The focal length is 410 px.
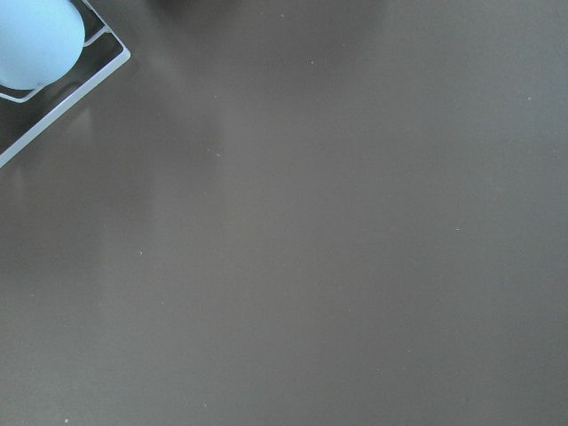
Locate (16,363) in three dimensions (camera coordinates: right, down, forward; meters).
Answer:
(-0.237, 0.131, 0.363)

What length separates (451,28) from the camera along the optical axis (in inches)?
14.77

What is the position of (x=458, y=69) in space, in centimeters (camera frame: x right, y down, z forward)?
(15.9, -13.3, 37.6)

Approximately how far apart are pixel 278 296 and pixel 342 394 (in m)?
0.11

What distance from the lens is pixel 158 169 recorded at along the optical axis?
0.37m

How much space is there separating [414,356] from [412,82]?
0.819ft

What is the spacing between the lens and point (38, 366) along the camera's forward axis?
364mm

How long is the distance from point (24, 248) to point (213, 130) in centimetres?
19.5

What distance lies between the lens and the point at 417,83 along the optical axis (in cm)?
37.5

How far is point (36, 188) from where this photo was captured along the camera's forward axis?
1.186 feet

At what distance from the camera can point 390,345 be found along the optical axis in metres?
0.38

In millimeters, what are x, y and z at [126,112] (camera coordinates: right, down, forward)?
(-139, -91, 364)

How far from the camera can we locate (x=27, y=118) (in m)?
0.35

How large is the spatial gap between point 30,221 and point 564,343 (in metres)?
0.50

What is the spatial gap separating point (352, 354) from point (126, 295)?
0.21 metres

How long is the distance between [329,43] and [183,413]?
358 mm

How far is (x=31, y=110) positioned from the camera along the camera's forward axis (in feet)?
1.16

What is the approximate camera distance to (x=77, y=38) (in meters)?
0.29
